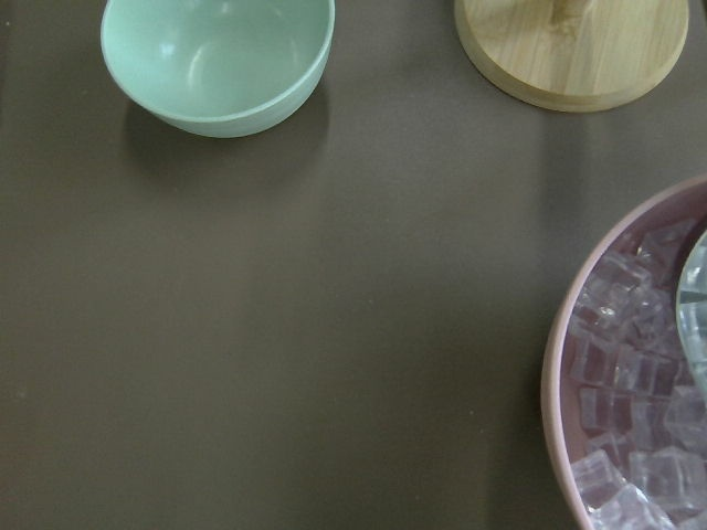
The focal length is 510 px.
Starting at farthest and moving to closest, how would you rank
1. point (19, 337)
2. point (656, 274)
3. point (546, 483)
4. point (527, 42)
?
point (527, 42) > point (19, 337) > point (546, 483) > point (656, 274)

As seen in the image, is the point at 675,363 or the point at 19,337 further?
the point at 19,337

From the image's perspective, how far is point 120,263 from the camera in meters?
0.317

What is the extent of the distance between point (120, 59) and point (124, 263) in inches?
4.76

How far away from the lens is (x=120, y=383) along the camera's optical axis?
0.978 feet

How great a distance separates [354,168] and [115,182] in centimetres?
15.5

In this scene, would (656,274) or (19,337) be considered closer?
(656,274)

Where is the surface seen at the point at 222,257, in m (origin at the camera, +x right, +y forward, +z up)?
(-0.081, 0.314, 0.003)

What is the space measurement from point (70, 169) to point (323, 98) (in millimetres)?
173

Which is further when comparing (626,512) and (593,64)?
(593,64)

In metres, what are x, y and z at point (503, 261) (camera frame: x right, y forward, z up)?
(0.089, 0.305, 0.001)

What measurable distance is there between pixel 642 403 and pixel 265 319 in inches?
7.98

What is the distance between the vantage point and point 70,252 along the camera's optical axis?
1.051 ft

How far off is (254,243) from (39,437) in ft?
0.544

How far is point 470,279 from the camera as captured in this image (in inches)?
11.93

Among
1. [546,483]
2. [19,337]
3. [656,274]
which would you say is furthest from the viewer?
[19,337]

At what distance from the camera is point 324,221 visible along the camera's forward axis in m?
0.317

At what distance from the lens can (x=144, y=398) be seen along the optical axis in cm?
29.5

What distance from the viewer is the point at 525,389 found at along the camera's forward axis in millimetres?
285

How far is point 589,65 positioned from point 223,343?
28.6 centimetres

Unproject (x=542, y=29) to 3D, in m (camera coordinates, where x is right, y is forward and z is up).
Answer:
(0.123, 0.333, 0.153)

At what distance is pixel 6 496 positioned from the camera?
285 millimetres

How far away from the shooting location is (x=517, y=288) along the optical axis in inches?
11.82
